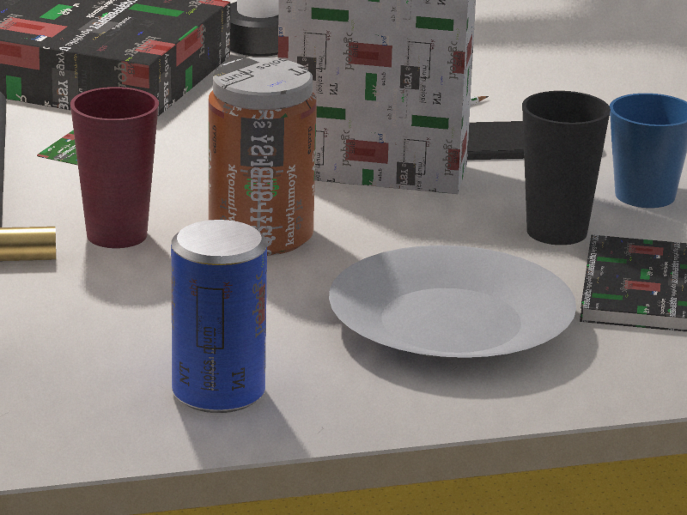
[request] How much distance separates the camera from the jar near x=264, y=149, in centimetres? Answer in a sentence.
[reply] Relative to the camera, the jar near x=264, y=149 sits at a depth of 181 centimetres.
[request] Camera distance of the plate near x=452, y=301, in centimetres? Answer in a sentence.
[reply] Seen from the camera, the plate near x=452, y=301 lies at a depth of 179 centimetres.
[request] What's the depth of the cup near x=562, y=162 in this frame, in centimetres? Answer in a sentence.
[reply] In this image, the depth of the cup near x=562, y=162 is roughly 185 centimetres.
